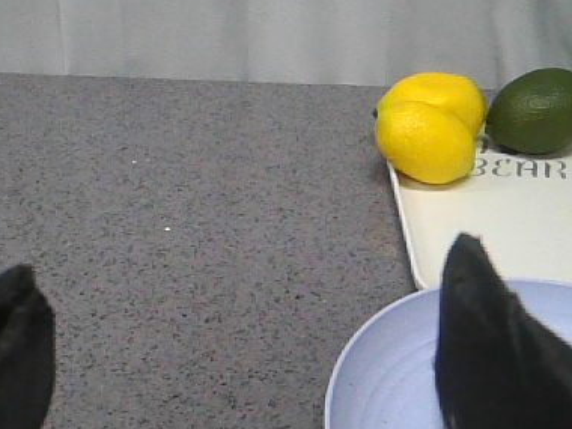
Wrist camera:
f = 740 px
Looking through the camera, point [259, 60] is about 71.3cm away.
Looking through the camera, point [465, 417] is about 10.5cm away.
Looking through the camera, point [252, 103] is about 68.0cm away.
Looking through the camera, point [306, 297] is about 44.1cm away.
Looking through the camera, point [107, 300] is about 43.2cm away.
